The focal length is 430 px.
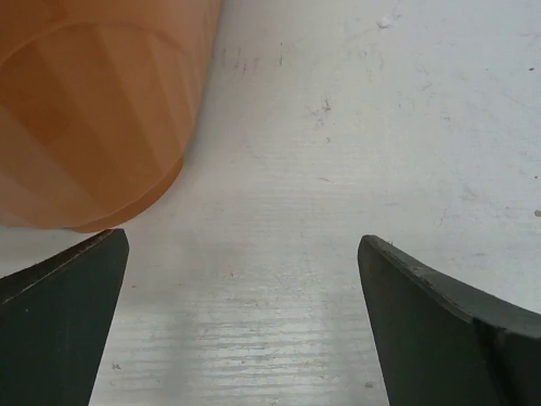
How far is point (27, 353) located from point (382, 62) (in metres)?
0.236

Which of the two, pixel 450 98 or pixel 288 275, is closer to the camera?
pixel 288 275

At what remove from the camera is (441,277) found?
0.344ft

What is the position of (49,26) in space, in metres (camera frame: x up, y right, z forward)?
(0.043, -0.054, 0.101)

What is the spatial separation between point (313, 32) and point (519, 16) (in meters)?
0.130

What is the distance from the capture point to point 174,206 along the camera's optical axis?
0.714 ft

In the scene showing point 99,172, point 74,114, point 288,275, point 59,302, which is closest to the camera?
point 59,302

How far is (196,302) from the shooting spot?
0.647 feet

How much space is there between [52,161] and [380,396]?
15.8 cm

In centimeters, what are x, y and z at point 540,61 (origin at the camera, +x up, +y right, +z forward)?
(8.4, 15.9, 25.4)

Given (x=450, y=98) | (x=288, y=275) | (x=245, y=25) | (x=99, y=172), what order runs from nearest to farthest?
1. (x=99, y=172)
2. (x=288, y=275)
3. (x=450, y=98)
4. (x=245, y=25)

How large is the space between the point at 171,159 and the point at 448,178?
0.460 feet

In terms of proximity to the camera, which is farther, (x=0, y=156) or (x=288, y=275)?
(x=288, y=275)

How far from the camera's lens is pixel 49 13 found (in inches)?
3.87

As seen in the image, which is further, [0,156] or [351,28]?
[351,28]

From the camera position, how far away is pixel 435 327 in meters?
0.088

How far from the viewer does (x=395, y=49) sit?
26.0cm

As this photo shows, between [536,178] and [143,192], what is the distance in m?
0.197

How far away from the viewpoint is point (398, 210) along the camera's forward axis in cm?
21.5

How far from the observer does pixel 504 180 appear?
0.221m

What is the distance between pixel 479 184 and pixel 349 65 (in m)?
0.100

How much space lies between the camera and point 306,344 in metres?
0.189

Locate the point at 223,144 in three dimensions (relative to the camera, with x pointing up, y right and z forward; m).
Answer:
(0.032, -0.026, 0.233)
